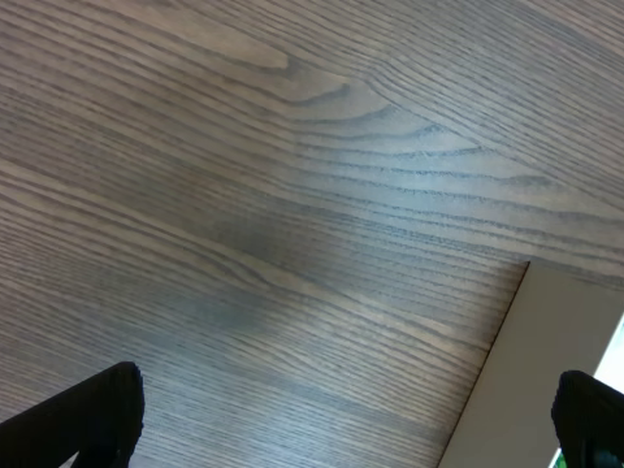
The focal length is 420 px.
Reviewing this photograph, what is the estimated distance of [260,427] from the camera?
0.953 feet

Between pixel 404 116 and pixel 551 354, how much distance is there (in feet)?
0.537

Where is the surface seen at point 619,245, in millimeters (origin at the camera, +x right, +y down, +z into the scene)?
(215, 8, 274)

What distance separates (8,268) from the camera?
271mm

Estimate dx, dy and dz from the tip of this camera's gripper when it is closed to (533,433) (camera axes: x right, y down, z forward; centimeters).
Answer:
(11.0, 7.3, 11.9)

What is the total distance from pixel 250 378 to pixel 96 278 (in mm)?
115

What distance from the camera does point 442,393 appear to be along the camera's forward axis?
0.947 ft

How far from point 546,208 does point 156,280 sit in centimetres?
25.8

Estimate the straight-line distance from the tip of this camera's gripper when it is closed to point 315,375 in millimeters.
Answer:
200

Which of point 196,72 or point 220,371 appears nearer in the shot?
point 196,72

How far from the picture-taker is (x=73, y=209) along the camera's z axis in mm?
266

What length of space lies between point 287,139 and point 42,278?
0.173 m

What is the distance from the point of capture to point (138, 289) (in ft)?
0.900

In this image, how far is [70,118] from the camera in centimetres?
25.9

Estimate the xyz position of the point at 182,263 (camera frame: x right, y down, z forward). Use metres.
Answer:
(-0.080, 0.018, 0.272)

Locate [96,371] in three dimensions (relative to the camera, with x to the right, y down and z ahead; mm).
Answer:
(-137, 88, 282)

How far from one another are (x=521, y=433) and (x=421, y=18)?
248 mm

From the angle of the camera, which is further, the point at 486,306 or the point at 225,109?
the point at 486,306

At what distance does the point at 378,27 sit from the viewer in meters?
0.252

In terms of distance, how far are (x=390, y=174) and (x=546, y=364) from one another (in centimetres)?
14.3

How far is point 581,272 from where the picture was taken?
0.277m

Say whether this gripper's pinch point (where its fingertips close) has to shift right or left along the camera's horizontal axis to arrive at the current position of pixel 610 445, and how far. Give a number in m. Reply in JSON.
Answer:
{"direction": "right", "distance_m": 0.046}

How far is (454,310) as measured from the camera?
28.0 cm

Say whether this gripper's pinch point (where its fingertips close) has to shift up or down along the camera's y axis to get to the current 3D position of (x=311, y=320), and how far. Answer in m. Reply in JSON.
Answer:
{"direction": "down", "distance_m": 0.023}

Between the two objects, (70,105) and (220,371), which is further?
(220,371)
